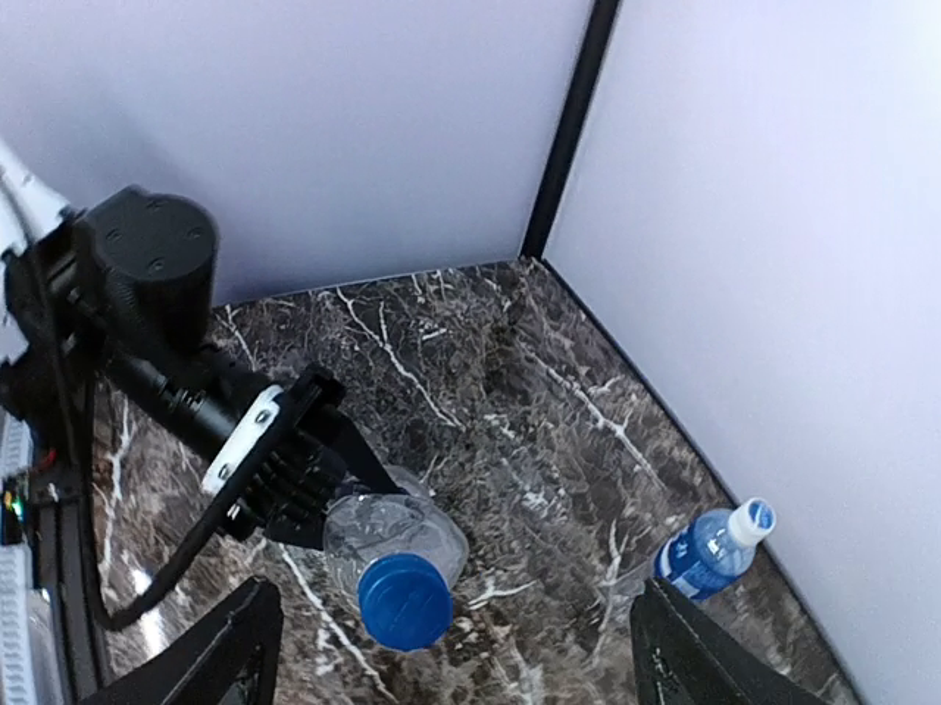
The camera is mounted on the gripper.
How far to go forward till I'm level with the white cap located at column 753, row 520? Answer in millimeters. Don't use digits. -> one hundred sixty-one millimetres
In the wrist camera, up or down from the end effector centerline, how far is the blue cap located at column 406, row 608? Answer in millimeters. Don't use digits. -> fifty millimetres down
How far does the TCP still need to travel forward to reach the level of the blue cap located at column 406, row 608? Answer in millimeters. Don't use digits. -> thirty-five millimetres
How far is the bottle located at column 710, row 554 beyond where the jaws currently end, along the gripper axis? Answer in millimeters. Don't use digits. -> one hundred seventy-one millimetres
